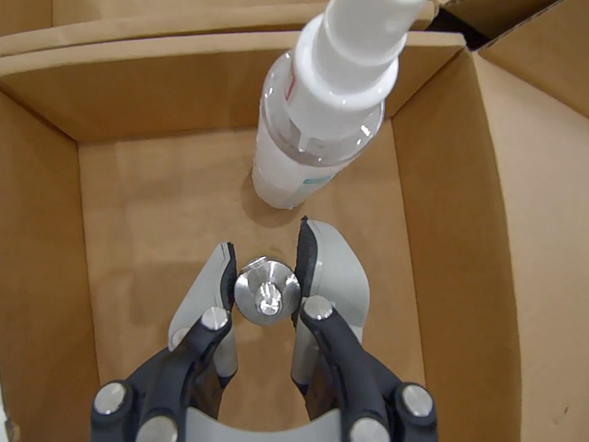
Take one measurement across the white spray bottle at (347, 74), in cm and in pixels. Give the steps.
True size: about 2.7 cm
Opposite edges: (290, 51), (389, 92)
Apparent size = sqrt((389 - 290)^2 + (92 - 51)^2) = 107 px
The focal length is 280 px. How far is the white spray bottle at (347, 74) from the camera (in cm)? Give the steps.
Distance from the camera = focal length * true size / apparent size = 280 * 2.7 / 107 = 7.1 cm
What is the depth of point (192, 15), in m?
0.116
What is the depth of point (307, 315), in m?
0.088
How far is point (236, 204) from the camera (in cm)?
18.0
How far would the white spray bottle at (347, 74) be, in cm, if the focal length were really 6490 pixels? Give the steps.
Distance from the camera = focal length * true size / apparent size = 6490 * 2.7 / 107 = 163.8 cm
